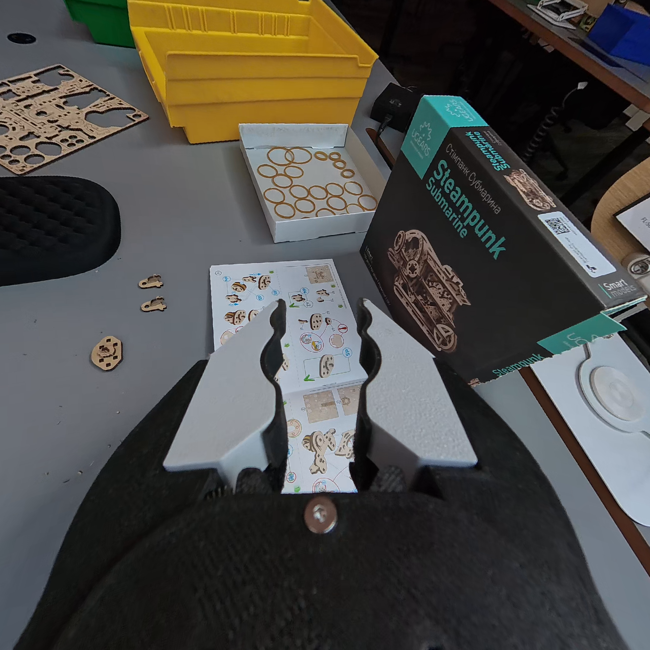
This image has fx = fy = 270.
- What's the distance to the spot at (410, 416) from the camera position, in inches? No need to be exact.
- 3 inches
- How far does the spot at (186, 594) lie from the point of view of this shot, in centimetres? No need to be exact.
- 4 centimetres
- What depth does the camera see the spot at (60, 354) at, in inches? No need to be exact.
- 9 inches
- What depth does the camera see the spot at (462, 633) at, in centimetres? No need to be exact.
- 4 centimetres
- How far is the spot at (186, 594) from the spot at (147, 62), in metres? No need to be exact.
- 0.55 metres
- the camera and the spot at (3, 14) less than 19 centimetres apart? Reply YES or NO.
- NO
